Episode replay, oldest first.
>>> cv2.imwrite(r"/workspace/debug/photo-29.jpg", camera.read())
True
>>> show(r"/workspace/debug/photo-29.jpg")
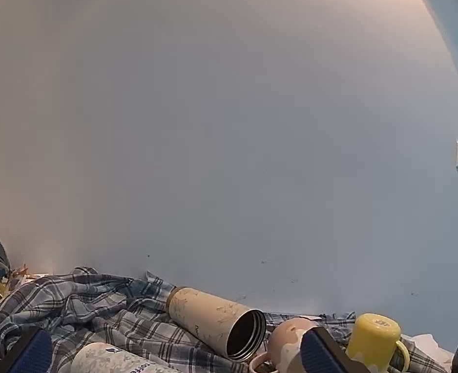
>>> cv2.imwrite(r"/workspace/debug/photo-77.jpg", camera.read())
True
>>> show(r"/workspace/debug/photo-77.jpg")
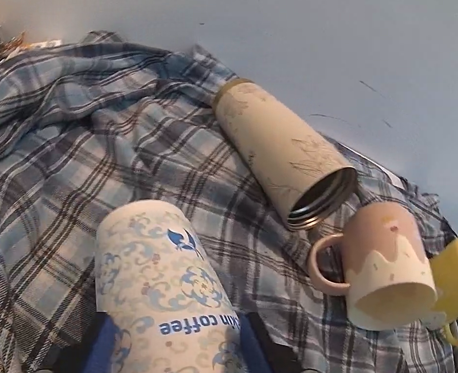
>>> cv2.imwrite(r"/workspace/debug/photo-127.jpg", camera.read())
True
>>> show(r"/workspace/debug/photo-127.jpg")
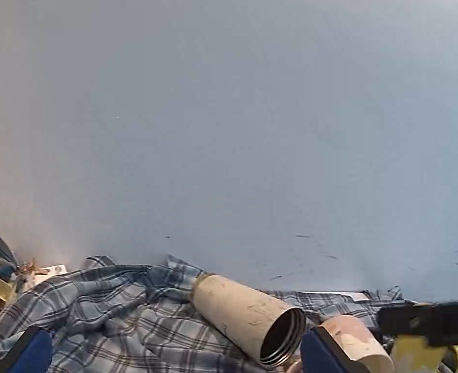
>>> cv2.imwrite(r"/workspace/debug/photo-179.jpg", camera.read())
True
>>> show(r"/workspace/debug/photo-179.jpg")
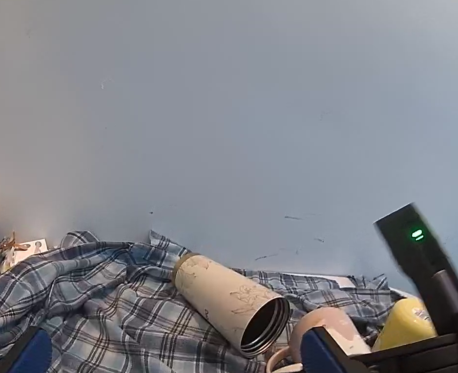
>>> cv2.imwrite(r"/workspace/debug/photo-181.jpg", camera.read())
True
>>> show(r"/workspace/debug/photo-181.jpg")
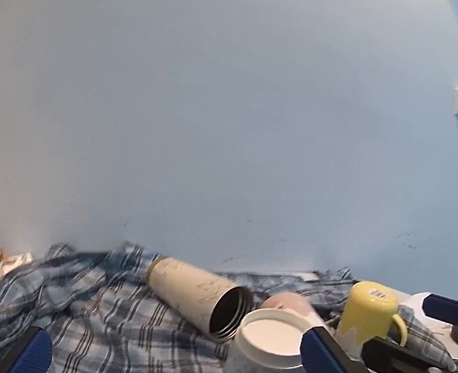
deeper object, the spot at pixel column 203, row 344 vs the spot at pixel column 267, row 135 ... the spot at pixel column 267, row 135
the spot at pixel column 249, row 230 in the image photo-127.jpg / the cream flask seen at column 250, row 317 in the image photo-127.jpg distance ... 23.0 cm
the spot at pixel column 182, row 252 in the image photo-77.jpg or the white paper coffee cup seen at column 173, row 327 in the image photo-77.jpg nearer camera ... the white paper coffee cup seen at column 173, row 327 in the image photo-77.jpg
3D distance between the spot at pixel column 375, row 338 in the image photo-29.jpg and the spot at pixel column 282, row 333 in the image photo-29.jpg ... 15.4 cm
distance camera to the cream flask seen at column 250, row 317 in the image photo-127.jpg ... 32.9 cm
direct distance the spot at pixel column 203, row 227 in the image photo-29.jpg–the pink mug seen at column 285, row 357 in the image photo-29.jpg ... 34.0 cm
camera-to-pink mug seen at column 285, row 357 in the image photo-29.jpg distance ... 32.2 cm
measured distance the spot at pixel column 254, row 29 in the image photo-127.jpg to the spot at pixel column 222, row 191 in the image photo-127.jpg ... 31.1 cm
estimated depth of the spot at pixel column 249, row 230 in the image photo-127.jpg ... 54.7 cm
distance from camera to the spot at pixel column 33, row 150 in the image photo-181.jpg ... 47.7 cm
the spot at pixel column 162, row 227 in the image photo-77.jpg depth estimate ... 14.7 cm
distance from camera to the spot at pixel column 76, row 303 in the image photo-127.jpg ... 32.9 cm
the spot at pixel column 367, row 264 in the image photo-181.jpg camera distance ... 72.2 cm
